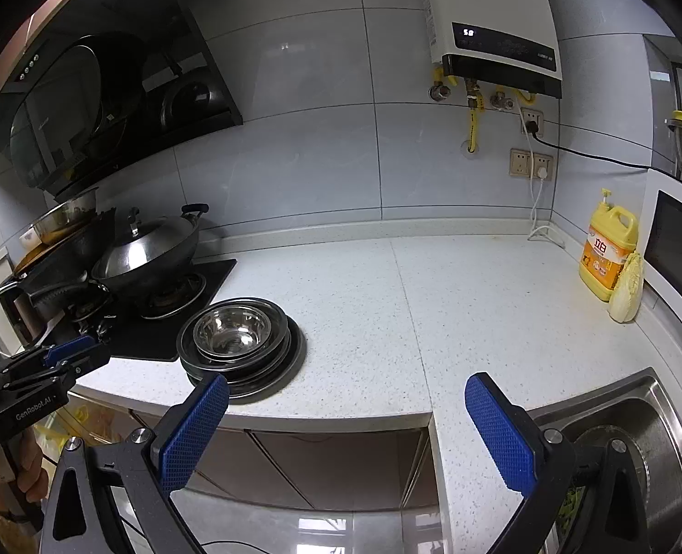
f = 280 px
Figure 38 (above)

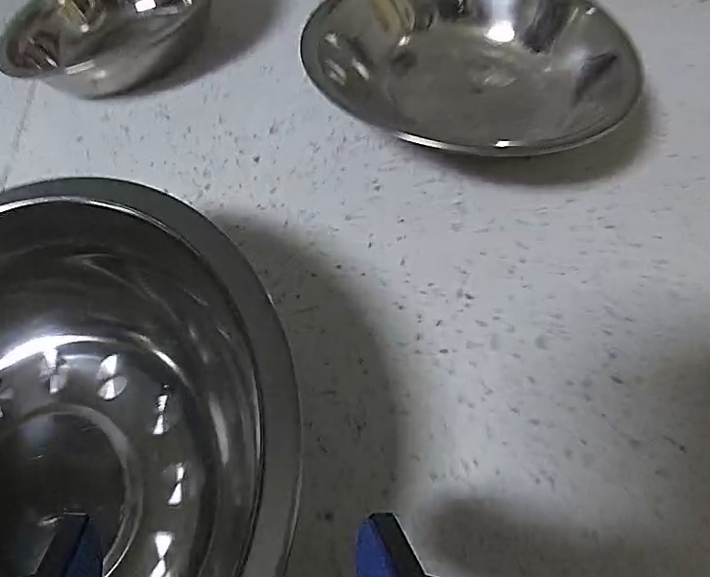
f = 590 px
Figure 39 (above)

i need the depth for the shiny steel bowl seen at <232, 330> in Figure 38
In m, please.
Relative to the camera, the shiny steel bowl seen at <232, 330> in Figure 38 sits at a depth of 0.453 metres.
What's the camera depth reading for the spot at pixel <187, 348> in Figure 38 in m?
The distance between the lens and the spot at pixel <187, 348> in Figure 38 is 0.377 metres.
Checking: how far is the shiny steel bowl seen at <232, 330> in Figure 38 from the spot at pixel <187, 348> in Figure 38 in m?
Taking depth into account, the shiny steel bowl seen at <232, 330> in Figure 38 and the spot at pixel <187, 348> in Figure 38 are 0.092 metres apart.
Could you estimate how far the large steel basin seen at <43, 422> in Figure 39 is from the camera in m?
The distance between the camera and the large steel basin seen at <43, 422> in Figure 39 comes out to 0.165 metres.
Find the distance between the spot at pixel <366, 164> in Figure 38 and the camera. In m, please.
The estimated depth of the spot at pixel <366, 164> in Figure 38 from the camera is 0.715 metres.
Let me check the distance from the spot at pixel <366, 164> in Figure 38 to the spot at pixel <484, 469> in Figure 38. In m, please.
Measured in 3D, the distance from the spot at pixel <366, 164> in Figure 38 to the spot at pixel <484, 469> in Figure 38 is 0.715 metres.
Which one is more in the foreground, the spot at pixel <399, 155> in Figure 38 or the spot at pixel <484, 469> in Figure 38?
Measured from the camera, the closer of the spot at pixel <399, 155> in Figure 38 and the spot at pixel <484, 469> in Figure 38 is the spot at pixel <484, 469> in Figure 38.
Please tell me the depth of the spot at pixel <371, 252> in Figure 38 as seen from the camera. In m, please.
The distance between the lens and the spot at pixel <371, 252> in Figure 38 is 0.730 metres.
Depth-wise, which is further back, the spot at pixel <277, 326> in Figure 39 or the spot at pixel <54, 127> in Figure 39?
Of the spot at pixel <277, 326> in Figure 39 and the spot at pixel <54, 127> in Figure 39, the one with the larger depth is the spot at pixel <54, 127> in Figure 39.
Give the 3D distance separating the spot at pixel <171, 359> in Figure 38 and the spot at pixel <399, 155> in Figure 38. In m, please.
Going straight from the spot at pixel <171, 359> in Figure 38 to the spot at pixel <399, 155> in Figure 38 covers 0.723 metres.
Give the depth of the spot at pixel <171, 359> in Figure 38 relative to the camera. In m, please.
The distance between the lens and the spot at pixel <171, 359> in Figure 38 is 0.448 metres.
